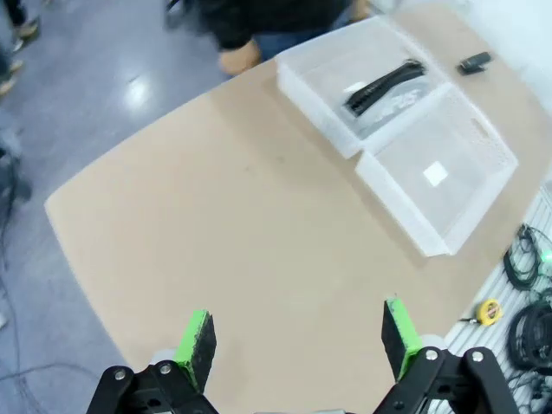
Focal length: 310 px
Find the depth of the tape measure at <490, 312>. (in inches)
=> 22.2 inches.
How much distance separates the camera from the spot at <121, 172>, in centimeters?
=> 47.1 centimeters.
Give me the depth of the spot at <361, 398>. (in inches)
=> 15.6 inches.
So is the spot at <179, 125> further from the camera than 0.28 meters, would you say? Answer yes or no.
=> Yes.
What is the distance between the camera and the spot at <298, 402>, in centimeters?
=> 38.9 centimeters.
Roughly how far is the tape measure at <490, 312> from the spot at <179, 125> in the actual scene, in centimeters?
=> 75.4 centimeters.
